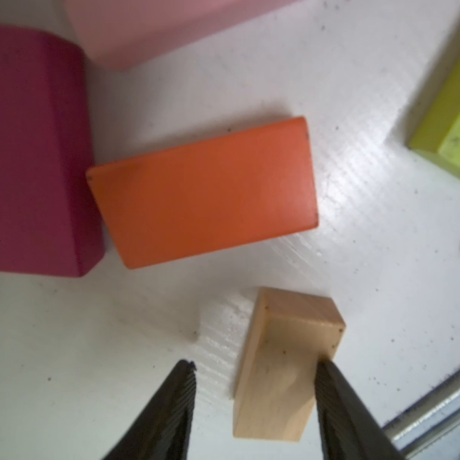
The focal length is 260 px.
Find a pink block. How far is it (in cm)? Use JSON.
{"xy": [7, 73], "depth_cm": 6.0}
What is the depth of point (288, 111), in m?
0.076
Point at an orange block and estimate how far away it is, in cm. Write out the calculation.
Pixel: (223, 192)
Endpoints: (195, 143), (220, 249)
Size in the image = √((220 - 195)² + (249 - 143)²) = 109 px
Actual size ≈ 2.9 cm
Distance from the camera = focal length · actual size / size in the image = 260 · 2.9 / 109 = 6.9 cm
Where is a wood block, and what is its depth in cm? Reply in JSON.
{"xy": [297, 327], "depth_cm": 8.8}
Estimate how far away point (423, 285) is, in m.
0.100
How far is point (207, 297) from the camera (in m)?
0.098
